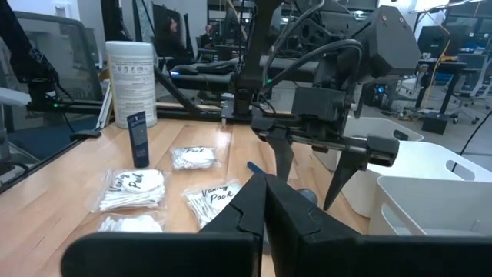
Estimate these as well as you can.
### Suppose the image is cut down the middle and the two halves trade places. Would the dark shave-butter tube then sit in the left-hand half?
no

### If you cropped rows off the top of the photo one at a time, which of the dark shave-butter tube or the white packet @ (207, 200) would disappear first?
the dark shave-butter tube

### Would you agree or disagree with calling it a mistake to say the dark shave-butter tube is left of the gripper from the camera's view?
disagree

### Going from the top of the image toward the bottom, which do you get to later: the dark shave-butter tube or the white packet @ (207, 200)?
the white packet

